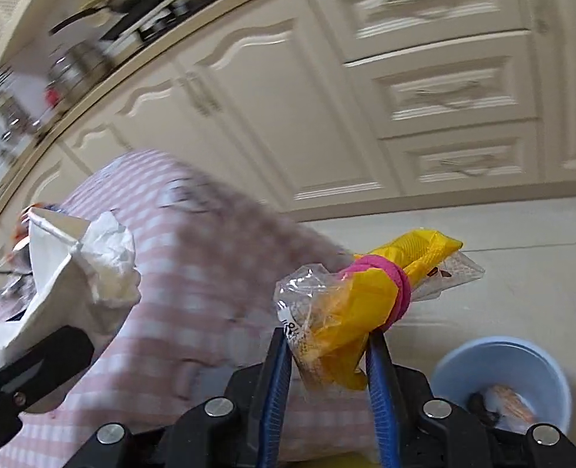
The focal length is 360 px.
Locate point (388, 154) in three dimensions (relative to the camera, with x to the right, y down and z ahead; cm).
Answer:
(25.9, -20.8, 90.6)

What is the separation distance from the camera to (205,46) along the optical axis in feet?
2.58

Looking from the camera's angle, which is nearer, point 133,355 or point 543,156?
point 133,355

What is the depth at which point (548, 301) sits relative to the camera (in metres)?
0.69

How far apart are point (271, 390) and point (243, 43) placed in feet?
2.73

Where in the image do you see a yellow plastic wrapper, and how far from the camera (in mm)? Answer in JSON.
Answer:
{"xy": [368, 299], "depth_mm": 106}

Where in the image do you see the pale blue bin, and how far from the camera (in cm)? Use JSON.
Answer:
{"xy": [504, 387], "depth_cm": 59.1}

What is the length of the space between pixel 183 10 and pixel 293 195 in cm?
66.9

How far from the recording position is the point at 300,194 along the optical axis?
1152mm

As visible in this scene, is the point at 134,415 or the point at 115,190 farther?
the point at 115,190

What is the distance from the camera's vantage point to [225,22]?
71.9 cm

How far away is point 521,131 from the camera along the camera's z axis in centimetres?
69.8

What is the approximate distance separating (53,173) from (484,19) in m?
1.53

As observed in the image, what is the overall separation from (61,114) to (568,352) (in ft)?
7.93

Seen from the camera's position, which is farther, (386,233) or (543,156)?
(386,233)

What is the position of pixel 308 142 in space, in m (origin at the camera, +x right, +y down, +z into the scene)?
(0.053, -0.247, 0.959)

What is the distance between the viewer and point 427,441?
66mm

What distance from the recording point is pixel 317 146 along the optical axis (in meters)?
0.96

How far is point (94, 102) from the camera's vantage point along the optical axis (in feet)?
3.43
